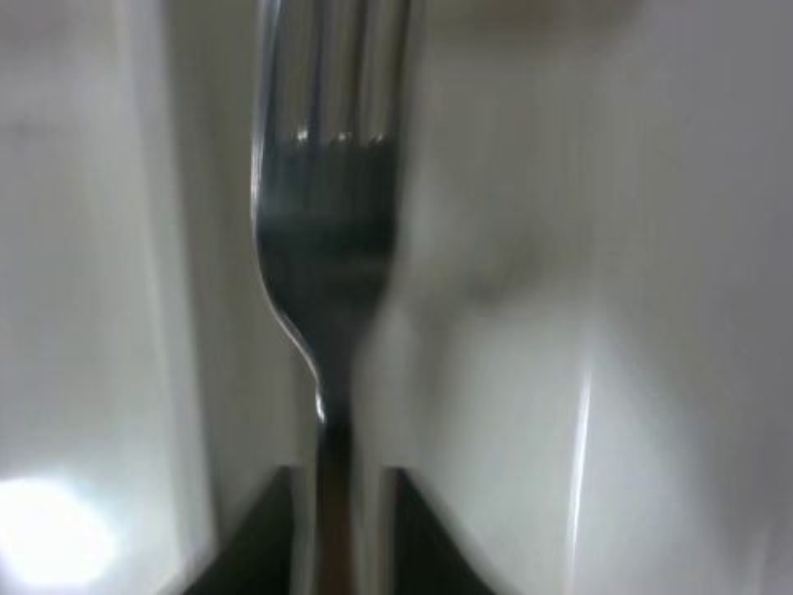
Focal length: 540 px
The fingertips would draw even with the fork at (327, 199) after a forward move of 0.040m.
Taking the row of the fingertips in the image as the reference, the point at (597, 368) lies above it.
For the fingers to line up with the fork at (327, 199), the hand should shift 0.002m left.
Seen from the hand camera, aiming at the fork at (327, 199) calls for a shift up.
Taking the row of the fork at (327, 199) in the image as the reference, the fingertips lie below it.
